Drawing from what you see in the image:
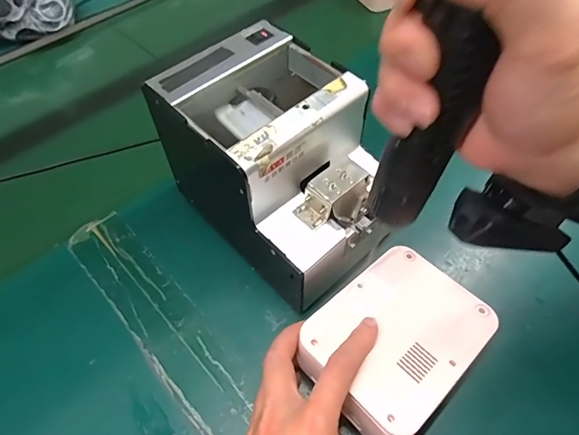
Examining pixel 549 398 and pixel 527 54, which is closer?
pixel 527 54

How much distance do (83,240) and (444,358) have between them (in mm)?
345

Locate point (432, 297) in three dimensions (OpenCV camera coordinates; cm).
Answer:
(11.0, 6.1, 31.8)

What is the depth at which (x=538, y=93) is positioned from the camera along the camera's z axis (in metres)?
0.153

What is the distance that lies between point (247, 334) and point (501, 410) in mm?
210

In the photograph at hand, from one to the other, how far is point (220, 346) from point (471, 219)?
224mm

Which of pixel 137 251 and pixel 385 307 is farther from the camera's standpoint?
pixel 137 251

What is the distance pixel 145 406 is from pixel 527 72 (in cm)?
33.0

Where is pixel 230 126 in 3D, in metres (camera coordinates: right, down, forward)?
(-0.045, -0.069, 0.314)

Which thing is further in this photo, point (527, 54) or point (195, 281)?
point (195, 281)

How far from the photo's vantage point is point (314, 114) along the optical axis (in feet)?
0.960

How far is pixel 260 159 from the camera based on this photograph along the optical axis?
27.2 cm

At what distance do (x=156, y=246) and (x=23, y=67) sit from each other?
49.2cm

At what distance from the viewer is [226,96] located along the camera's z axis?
33.3 cm

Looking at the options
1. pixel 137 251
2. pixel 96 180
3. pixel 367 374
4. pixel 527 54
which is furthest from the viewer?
pixel 96 180

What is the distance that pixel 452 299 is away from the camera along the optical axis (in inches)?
12.50

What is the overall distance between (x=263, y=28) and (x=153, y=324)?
0.270m

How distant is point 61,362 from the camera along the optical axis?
34.4 cm

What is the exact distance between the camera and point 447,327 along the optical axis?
302 millimetres

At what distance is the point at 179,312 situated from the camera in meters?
0.365

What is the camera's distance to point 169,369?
0.337 meters

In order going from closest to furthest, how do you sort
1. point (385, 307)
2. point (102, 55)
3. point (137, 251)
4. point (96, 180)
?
point (385, 307), point (137, 251), point (96, 180), point (102, 55)

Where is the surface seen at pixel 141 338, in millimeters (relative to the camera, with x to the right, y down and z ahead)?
(-126, 103, 353)
